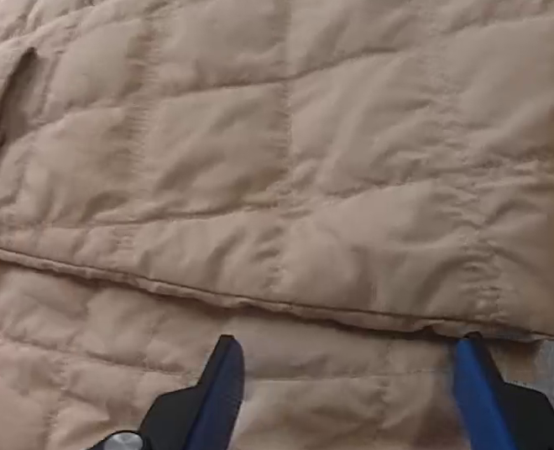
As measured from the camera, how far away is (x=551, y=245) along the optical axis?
0.117 metres

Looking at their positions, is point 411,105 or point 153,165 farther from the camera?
point 153,165

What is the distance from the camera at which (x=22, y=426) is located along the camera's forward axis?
158 millimetres

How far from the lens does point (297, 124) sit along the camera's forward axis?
0.535 feet

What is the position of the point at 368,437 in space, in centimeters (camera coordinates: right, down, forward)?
(2.2, 5.4, 12.2)

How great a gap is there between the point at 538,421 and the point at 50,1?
346 mm

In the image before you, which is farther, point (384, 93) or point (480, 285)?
point (384, 93)

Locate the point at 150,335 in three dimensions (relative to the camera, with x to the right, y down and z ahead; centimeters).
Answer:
(-4.0, 3.5, 15.7)

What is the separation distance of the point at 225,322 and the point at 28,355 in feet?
0.268

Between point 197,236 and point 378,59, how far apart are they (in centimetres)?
8.2

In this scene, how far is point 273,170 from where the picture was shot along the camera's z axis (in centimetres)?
15.9

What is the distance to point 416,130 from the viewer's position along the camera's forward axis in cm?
14.3

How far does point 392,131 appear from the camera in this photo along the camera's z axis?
147mm

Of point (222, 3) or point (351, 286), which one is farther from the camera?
point (222, 3)

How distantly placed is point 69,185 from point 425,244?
13.3cm

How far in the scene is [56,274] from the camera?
0.598ft

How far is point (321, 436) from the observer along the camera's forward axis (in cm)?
12.6
